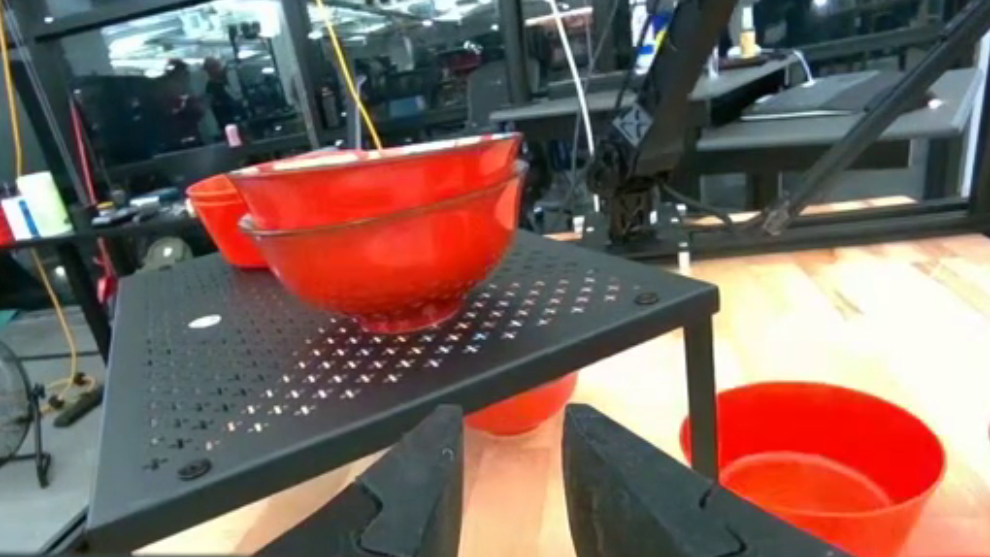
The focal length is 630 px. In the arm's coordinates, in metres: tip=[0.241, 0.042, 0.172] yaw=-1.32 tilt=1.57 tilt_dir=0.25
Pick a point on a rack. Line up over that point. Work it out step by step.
Rack: pixel (396, 348)
Spot straight below the gripper: below the picture
Error right in the picture ≈ -0.041 m
Error up in the picture ≈ 0.134 m
Picture right, in the arm's axes = (cos(yaw), sin(yaw)) = (cos(-1.32), sin(-1.32)) = (0.248, -0.969)
Picture up, in the arm's axes = (-sin(yaw), cos(yaw)) = (0.969, 0.248)
Move = error right * picture right + error up * picture up = -0.041 * (0.248, -0.969) + 0.134 * (0.969, 0.248) = (0.120, 0.073) m
Goal = tip + move = (0.241, 0.042) + (0.120, 0.073) = (0.361, 0.115) m
Distance to move = sqrt(0.120^2 + 0.073^2) = 0.140 m
Lined up already (within 0.02 m)? 0.140 >= 0.02, so no
